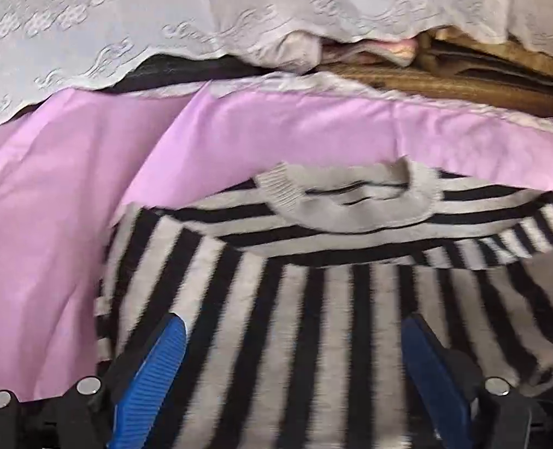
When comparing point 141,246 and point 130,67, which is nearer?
point 141,246

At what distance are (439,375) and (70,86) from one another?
0.560 m

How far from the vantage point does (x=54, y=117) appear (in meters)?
0.371

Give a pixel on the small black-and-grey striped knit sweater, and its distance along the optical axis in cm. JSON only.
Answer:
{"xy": [328, 310], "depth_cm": 18.5}

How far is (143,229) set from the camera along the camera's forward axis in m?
0.203

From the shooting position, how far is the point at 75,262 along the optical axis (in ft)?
0.750

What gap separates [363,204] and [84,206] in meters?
0.246

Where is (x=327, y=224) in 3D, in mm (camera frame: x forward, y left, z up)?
(250, -38, 0)

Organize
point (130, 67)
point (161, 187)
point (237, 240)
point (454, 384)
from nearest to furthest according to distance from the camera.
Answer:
1. point (454, 384)
2. point (237, 240)
3. point (161, 187)
4. point (130, 67)

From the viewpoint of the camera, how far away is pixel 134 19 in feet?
1.312

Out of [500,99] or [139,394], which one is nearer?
[139,394]

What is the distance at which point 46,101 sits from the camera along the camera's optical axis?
37.2 centimetres

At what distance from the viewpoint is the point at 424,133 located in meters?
0.327

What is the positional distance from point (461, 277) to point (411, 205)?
8.5cm

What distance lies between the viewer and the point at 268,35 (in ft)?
1.428

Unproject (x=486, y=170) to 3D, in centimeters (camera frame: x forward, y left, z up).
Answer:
(29.4, -21.5, 5.7)

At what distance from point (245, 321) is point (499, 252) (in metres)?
0.190

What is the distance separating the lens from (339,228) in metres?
0.247
